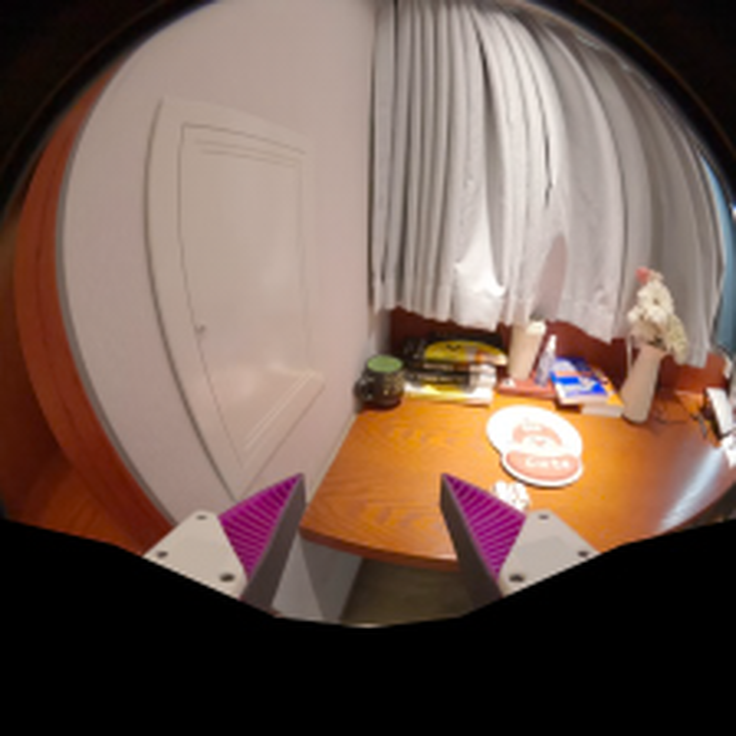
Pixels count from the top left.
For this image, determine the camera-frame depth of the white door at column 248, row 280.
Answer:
23.7 cm
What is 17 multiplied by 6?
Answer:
It's 102
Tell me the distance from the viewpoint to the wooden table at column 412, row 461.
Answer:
49.8 cm
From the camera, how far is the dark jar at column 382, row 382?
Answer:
59.9 cm
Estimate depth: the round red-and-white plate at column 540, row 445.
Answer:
49.2 cm
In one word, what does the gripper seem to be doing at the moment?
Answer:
Reaching
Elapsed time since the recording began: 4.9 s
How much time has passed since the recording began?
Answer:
4.9 seconds
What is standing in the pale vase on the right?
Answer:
A bunch of mostly white flowers is in the vase.
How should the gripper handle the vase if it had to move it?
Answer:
Grip it gently around the body and keep it upright so it doesn't tip over.
